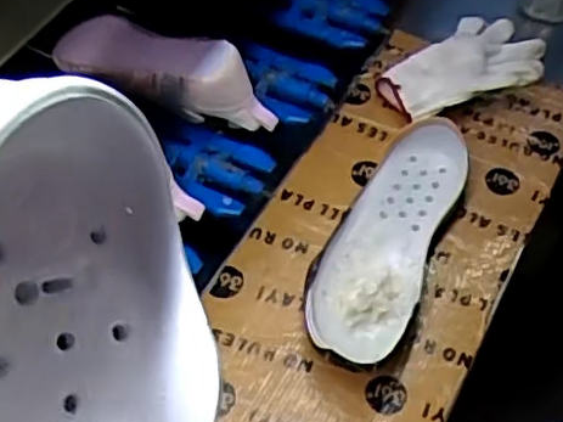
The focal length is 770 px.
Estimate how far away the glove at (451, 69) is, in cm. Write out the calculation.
Endpoints: (378, 92), (540, 38)
Actual size ≈ 17.2 cm
Size in pixels = √((540 − 378)² + (92 − 38)²) = 171 px
Distance = focal length × actual size ÷ size in pixels = 770 × 17.2 ÷ 171 = 77.5 cm
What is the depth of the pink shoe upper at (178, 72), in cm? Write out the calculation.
Endpoints: (56, 65), (273, 113)
Actual size ≈ 22.3 cm
Size in pixels = √((273 − 56)² + (113 − 65)²) = 222 px
Distance = focal length × actual size ÷ size in pixels = 770 × 22.3 ÷ 222 = 77.3 cm
